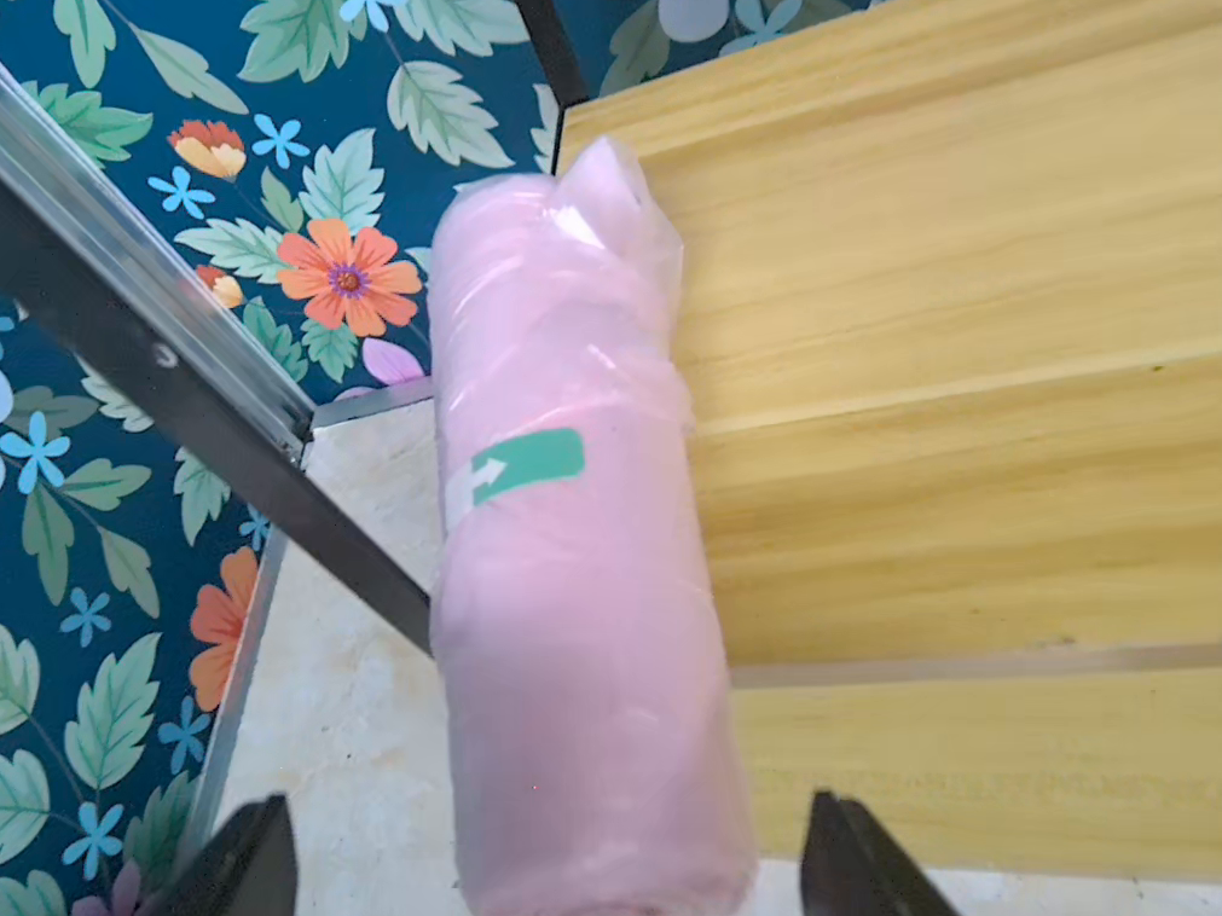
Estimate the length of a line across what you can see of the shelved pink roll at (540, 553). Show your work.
Real size ≈ 4.2 cm
Opposite edges: (443, 566), (698, 534)
Apparent size = √((698 − 443)² + (566 − 534)²) = 257 px
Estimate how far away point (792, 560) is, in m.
0.17
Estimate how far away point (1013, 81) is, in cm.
22.0
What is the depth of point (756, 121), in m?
0.25
